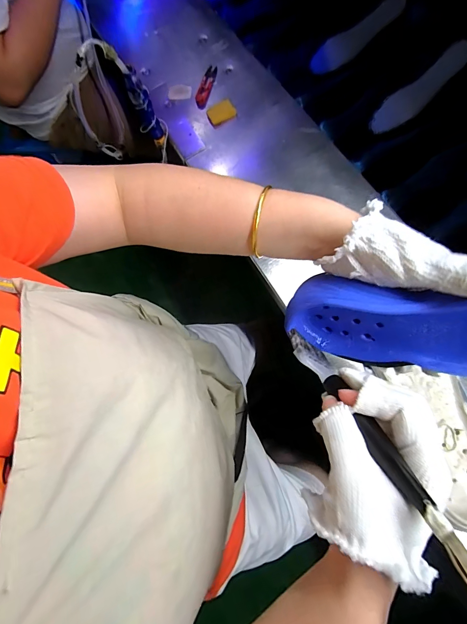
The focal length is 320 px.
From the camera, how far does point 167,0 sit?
0.712 meters

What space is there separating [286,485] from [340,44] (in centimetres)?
86.8

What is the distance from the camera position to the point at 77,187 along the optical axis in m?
0.245

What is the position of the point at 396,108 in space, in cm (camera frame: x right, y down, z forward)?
(31.2, -39.2, 59.5)

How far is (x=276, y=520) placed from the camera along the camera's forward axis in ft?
1.651

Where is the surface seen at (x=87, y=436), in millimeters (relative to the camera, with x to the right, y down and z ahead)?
(-81, 68, 177)

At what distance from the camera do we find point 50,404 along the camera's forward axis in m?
0.168

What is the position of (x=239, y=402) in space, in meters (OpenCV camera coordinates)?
(0.007, 0.124, 0.442)

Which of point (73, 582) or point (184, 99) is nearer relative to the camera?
point (73, 582)

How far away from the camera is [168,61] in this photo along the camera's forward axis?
2.205 feet

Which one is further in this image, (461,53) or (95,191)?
(461,53)

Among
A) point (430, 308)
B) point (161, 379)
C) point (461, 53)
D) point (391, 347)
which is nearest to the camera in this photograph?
point (430, 308)

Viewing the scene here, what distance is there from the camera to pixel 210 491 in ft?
0.849

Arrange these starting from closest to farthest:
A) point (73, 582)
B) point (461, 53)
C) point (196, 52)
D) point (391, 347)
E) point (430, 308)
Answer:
point (73, 582), point (430, 308), point (391, 347), point (461, 53), point (196, 52)

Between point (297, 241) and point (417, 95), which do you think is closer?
point (297, 241)

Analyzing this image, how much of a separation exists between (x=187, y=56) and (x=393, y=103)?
43.7cm

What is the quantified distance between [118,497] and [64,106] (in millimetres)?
936

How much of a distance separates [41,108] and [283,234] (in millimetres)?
852

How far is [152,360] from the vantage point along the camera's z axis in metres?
0.244

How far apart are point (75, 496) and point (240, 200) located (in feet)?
0.747

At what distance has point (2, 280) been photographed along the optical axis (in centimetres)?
19.1

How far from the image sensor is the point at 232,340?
642 millimetres

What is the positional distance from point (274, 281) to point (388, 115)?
41.7 cm
